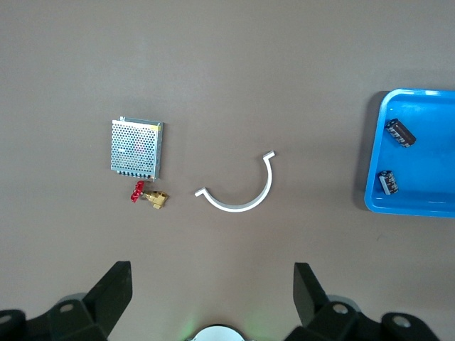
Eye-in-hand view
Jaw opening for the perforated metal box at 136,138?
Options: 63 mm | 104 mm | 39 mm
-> 104 mm
